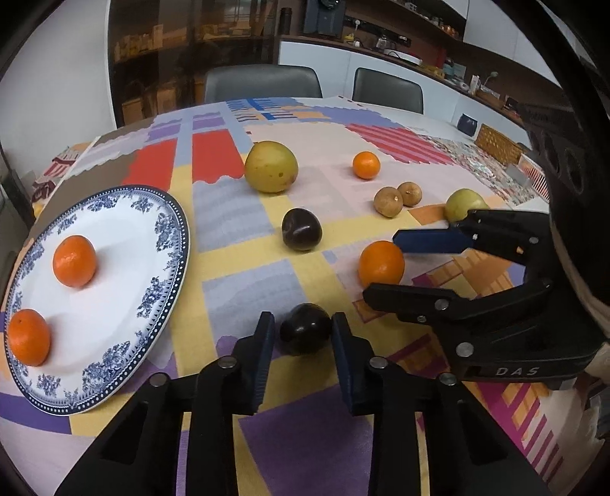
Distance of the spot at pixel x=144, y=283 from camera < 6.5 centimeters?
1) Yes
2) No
2)
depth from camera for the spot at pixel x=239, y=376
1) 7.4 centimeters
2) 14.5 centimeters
1)
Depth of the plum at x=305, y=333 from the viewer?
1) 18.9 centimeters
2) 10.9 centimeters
2)
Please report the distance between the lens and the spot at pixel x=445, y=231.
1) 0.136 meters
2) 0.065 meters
1)
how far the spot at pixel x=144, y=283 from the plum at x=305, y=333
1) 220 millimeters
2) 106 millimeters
2)
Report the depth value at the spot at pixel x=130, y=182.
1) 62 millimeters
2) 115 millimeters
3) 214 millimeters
3)
